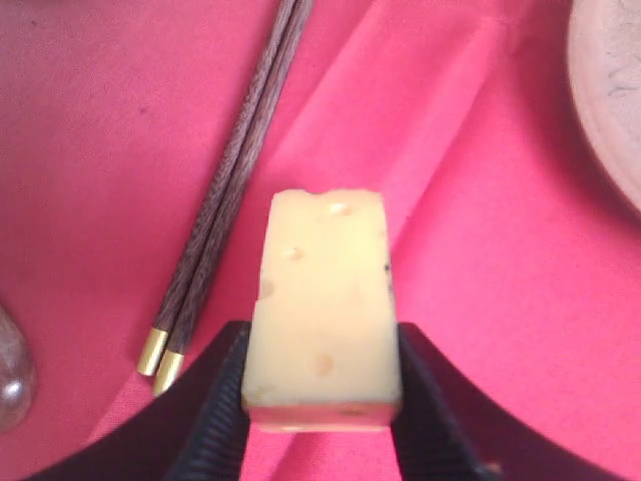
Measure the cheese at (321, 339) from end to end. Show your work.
True size ≈ 6.0 cm
Endpoints: (321, 194), (321, 430)
Apparent size = 430 - 194 = 236 px
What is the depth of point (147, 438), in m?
0.070
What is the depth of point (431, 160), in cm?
17.2
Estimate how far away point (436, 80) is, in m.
0.177
